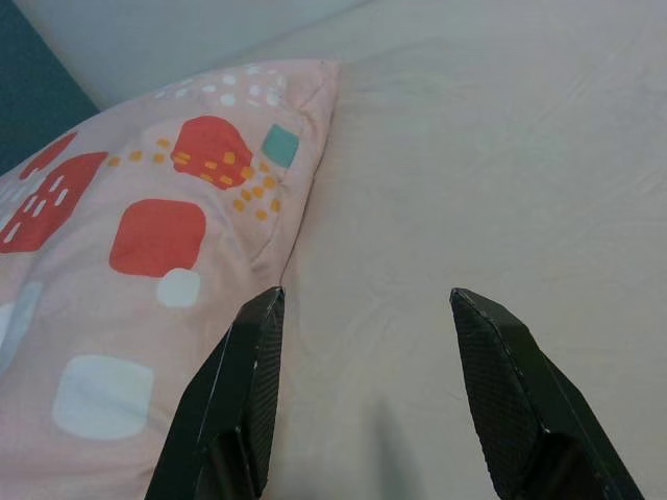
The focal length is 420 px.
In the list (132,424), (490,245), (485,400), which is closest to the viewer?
(485,400)

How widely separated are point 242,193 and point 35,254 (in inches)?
5.24

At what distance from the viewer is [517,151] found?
30.8 centimetres

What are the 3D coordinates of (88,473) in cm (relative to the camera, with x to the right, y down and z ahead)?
(-9.8, 8.9, 16.2)

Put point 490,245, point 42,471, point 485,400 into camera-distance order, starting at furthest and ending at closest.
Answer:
point 490,245 > point 42,471 > point 485,400

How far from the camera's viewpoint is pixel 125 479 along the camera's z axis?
0.566ft

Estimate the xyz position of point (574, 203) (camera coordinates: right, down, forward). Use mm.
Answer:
(142, -25, 255)

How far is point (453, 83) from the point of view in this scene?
1.357ft

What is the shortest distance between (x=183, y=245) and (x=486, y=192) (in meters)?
0.201

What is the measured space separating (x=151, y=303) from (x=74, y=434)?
7.1cm

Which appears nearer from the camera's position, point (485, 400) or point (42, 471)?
point (485, 400)

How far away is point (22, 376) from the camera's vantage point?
0.586 feet

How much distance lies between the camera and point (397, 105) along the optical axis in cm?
41.5

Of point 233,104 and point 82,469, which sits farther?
point 233,104

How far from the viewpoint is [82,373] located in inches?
7.25

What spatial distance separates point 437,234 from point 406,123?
5.87 inches

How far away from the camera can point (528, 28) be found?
44.9cm

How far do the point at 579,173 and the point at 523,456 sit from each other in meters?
0.248

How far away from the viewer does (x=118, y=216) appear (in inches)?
9.82

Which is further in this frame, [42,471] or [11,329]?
[11,329]

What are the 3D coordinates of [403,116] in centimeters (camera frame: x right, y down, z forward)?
(6.0, -12.2, 39.8)

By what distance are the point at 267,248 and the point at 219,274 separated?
55 millimetres

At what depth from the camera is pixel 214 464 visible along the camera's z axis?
0.216ft
